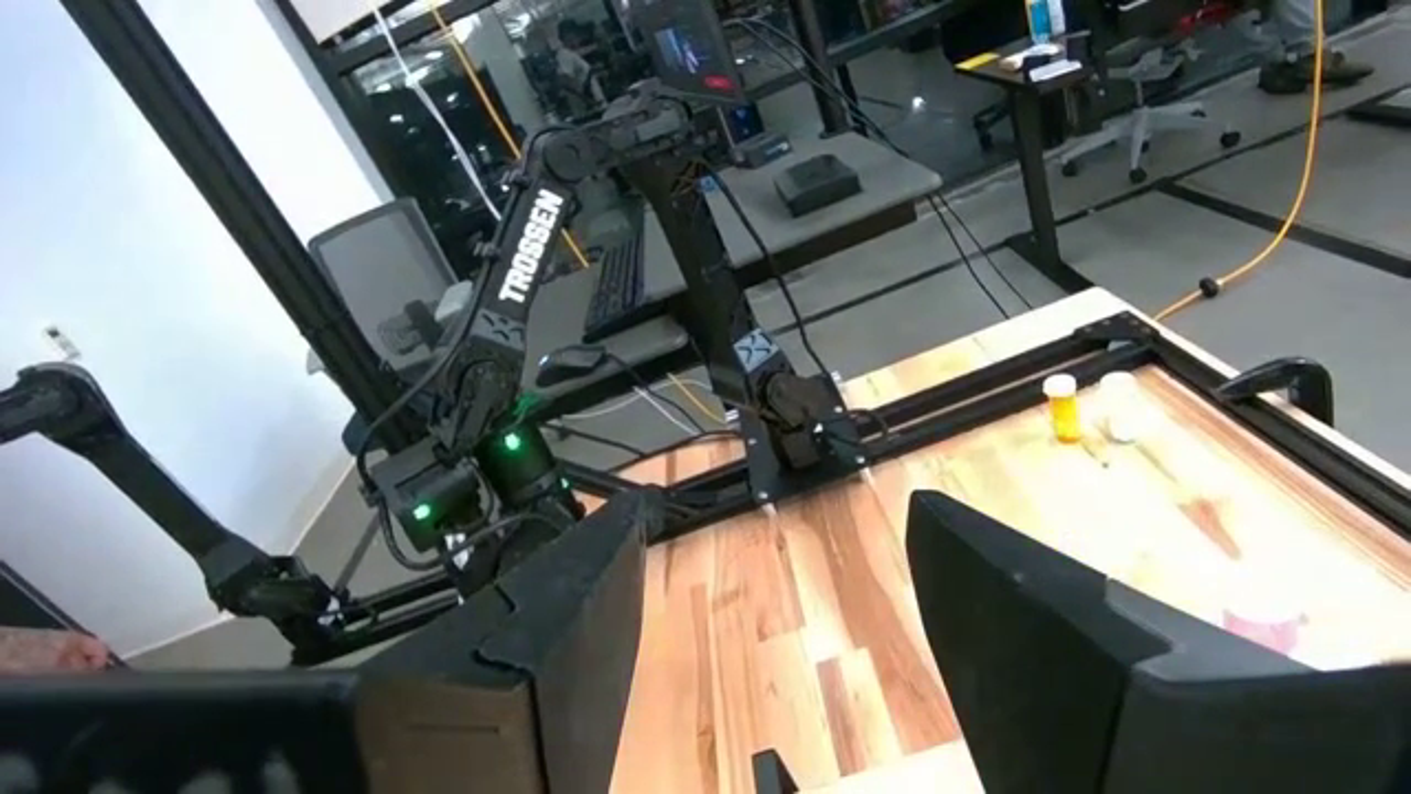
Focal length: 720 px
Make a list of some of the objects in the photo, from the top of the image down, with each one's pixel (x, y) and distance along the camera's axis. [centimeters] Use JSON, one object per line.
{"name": "gray desk", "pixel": [894, 184], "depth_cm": 106.0}
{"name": "computer monitor", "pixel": [382, 261], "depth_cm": 263.6}
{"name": "black keyboard", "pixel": [618, 303], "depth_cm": 124.4}
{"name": "white bottle cap", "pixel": [1063, 384], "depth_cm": 65.4}
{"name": "yellow pill bottle", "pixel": [1061, 389], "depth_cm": 65.3}

